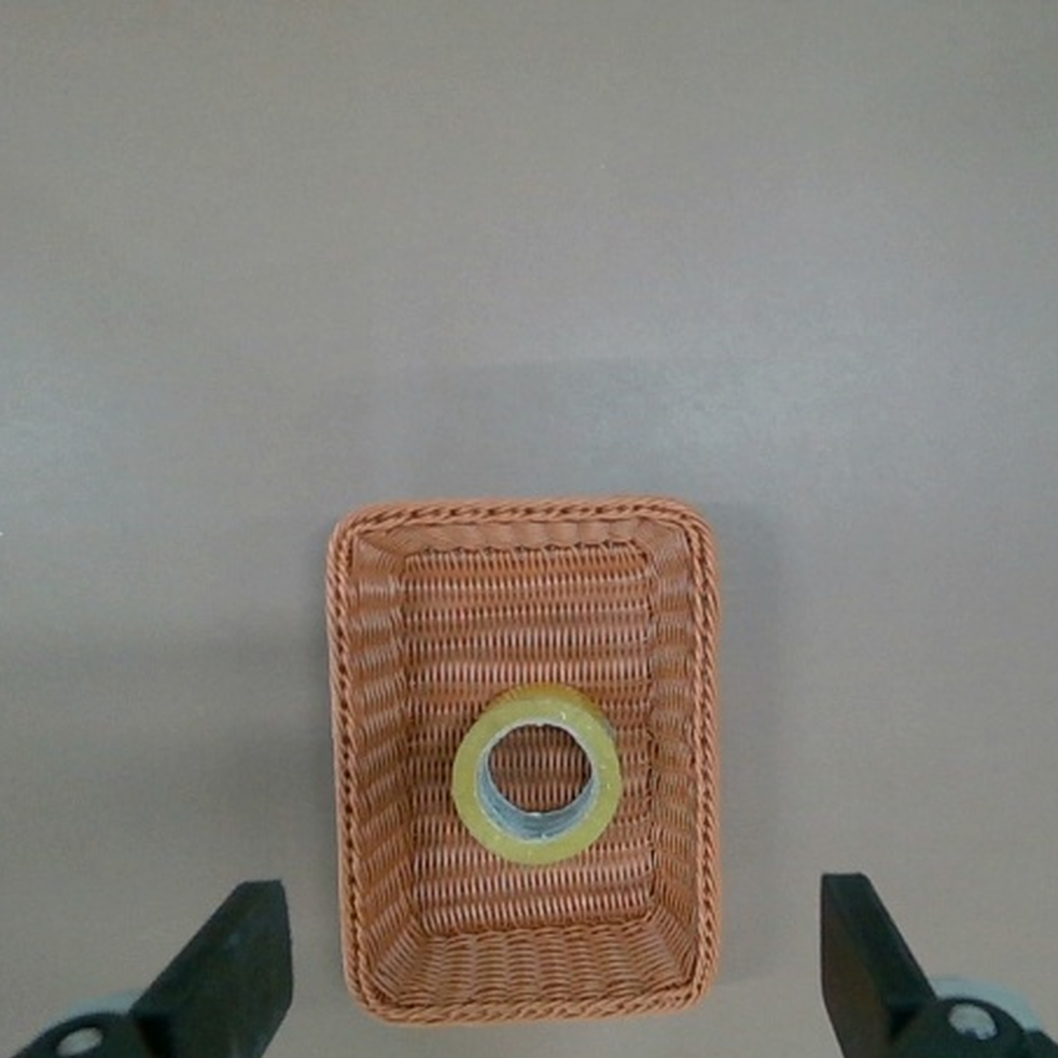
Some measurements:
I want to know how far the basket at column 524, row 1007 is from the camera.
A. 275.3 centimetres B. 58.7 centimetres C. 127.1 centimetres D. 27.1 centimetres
B
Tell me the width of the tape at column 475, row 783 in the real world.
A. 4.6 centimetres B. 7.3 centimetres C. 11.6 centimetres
C
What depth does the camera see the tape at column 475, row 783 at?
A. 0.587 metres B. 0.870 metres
A
